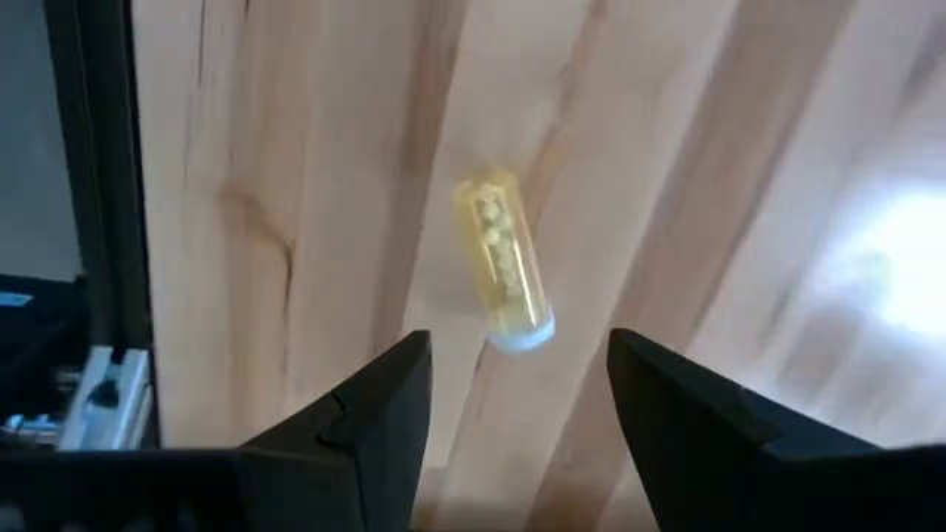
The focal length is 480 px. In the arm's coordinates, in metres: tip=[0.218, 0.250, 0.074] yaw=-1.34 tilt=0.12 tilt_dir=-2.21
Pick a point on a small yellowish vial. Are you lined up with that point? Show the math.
Small yellowish vial: at (503, 262)
Where the gripper would land: (495, 224)
Gap right in the picture ≈ 0.003 m
Gap up in the picture ≈ -0.016 m
Picture right, in the arm's axes = (cos(yaw), sin(yaw)) = (cos(-1.34), sin(-1.34)) = (0.229, -0.973)
Picture up, in the arm's axes = (-sin(yaw), cos(yaw)) = (0.973, 0.229)
Move = gap right × picture right + gap up × picture up = 0.003 × (0.229, -0.973) + (-0.016) × (0.973, 0.229) = (-0.015, -0.007) m
New position = tip + move = (0.218, 0.250) + (-0.015, -0.007) = (0.203, 0.243) m
Distance to move = √((-0.015)² + (-0.007)²) = 0.017 m
Lined up (within 0.02 m)? 0.017 < 0.02, so yes
